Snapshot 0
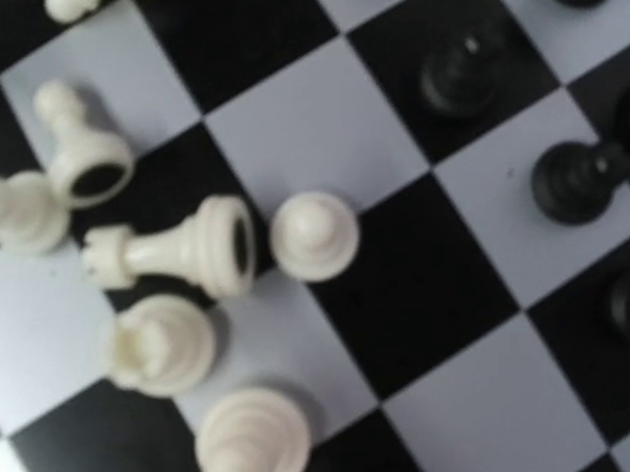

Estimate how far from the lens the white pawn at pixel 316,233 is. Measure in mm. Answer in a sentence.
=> From where the picture was taken, the white pawn at pixel 316,233 is about 108 millimetres away.
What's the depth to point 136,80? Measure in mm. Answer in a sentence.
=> Relative to the camera, point 136,80 sits at a depth of 136 millimetres.
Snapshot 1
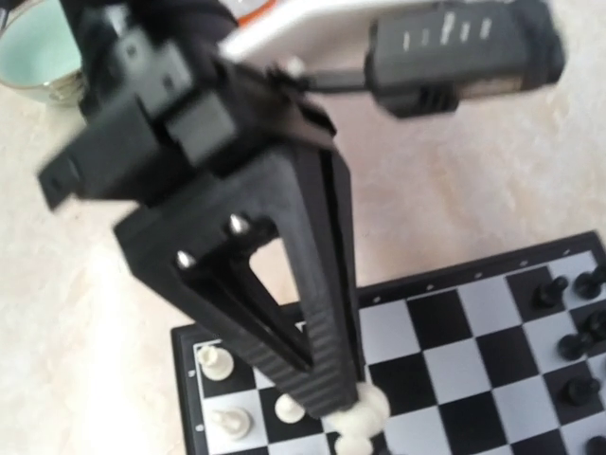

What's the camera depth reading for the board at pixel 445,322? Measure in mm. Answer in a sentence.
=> From where the picture was taken, the board at pixel 445,322 is about 273 millimetres away.
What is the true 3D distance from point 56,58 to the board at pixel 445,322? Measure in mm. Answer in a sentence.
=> A string stretched from point 56,58 to the board at pixel 445,322 would measure 400 millimetres.
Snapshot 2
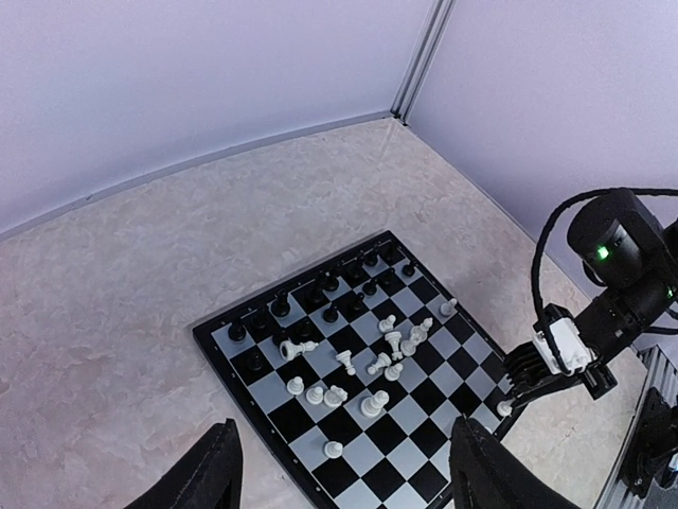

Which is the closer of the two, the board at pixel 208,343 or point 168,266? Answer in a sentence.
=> Of the board at pixel 208,343 and point 168,266, the lower depth value goes to the board at pixel 208,343.
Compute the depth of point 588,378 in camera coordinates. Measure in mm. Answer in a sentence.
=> The camera sees point 588,378 at a depth of 268 millimetres.
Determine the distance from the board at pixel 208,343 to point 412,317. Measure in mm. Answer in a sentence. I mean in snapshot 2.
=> Going straight from the board at pixel 208,343 to point 412,317 covers 223 millimetres.
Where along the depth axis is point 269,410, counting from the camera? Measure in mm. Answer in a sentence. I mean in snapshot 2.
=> By my estimate, point 269,410 is 313 millimetres from the camera.
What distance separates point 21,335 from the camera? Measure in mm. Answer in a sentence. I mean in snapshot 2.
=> The camera sees point 21,335 at a depth of 289 millimetres.
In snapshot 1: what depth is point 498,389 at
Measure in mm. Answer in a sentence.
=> From the lens, point 498,389 is about 252 millimetres away.
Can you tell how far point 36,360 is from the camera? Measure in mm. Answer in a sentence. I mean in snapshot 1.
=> The distance from the camera to point 36,360 is 295 millimetres.
